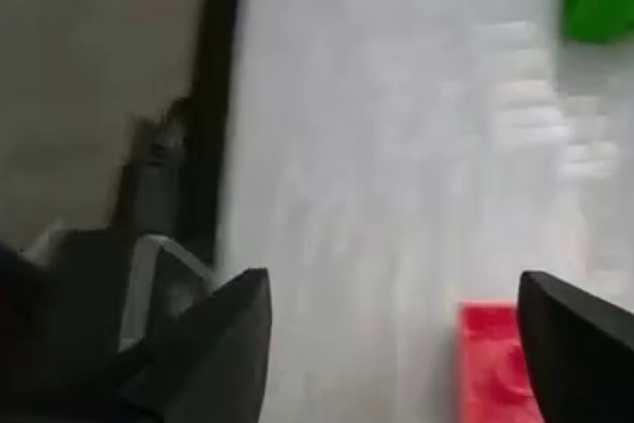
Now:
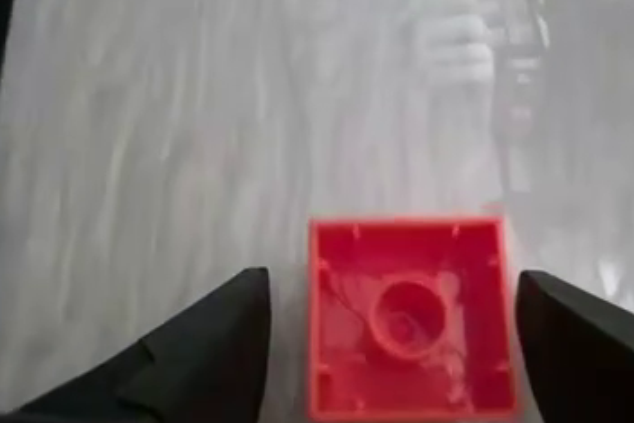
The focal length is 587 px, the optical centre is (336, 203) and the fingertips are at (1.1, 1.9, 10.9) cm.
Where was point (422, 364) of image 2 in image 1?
[532, 395]
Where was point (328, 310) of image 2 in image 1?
[473, 364]
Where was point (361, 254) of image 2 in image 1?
[494, 327]
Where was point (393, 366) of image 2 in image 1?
[513, 400]
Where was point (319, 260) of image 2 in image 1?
[468, 330]
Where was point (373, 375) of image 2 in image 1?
[501, 406]
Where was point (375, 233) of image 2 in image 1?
[503, 312]
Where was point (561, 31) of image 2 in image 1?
[630, 152]
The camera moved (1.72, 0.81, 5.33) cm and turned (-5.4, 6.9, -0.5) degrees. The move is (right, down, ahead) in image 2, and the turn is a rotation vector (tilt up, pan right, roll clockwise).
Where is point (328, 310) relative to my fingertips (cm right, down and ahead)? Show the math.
In image 1: (473, 364)
Lens distortion: small
With the camera's turn undone = (473, 364) rotated by (5.4, -6.9, 0.5) degrees = (397, 304)
Disparity in x = 397 − 328 = 69 px
Pixels from centre = 397 − 336 = 61 px
Depth = (focal length × move right − pixels from centre × move ahead) ÷ disparity = (587 × 1.72 − 61 × 5.33) ÷ 69 = (1009.64 − 325.13) ÷ 69 = 684.51 ÷ 69 = 9.9 cm
Right of the camera = (x − centre x) × depth ÷ focal length = (328 − 336) × 9.9 ÷ 587 = -0.1 cm
Down from the camera = (y − centre y) × depth ÷ focal length = (310 − 203) × 9.9 ÷ 587 = 1.8 cm
From the fingertips = (right, down, depth) − fingertips = (-0.1, 1.8, 9.9) − (1.1, 1.9, 10.9) = (-1.2, -0.1, -1.0) cm
Between the fingers? yes
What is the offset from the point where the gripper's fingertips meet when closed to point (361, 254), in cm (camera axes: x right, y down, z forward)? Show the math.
In image 1: (494, 327)
Lens distortion: small
With the camera's turn undone = (494, 327) rotated by (5.4, -6.9, 0.5) degrees = (418, 269)
Disparity in x = 418 − 361 = 57 px
Pixels from centre = 418 − 336 = 82 px
Depth = (focal length × move right − pixels from centre × move ahead) ÷ disparity = (587 × 1.72 − 82 × 5.33) ÷ 57 = (1009.64 − 437.06) ÷ 57 = 572.58 ÷ 57 = 10.0 cm
Right of the camera = (x − centre x) × depth ÷ focal length = (361 − 336) × 10.0 ÷ 587 = 0.4 cm
Down from the camera = (y − centre y) × depth ÷ focal length = (254 − 203) × 10.0 ÷ 587 = 0.9 cm
From the fingertips = (right, down, depth) − fingertips = (0.4, 0.9, 10.0) − (1.1, 1.9, 10.9) = (-0.7, -1.0, -0.9) cm
Between the fingers? maybe
